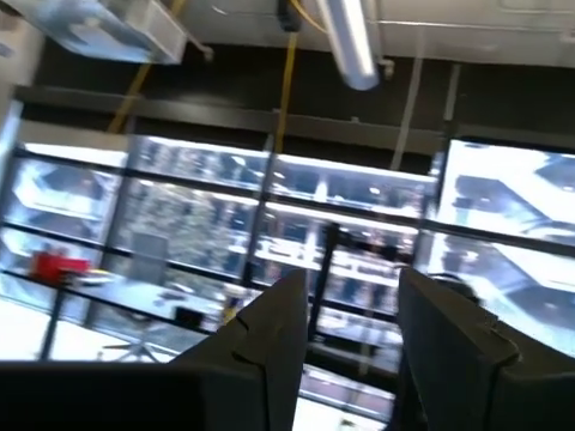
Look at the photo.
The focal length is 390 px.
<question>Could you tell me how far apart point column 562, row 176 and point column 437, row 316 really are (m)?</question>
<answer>About 3.58 m.</answer>
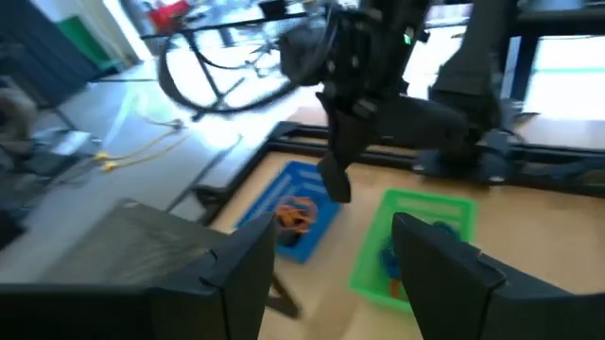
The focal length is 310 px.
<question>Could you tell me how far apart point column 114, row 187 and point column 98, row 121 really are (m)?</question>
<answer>About 1.47 m.</answer>
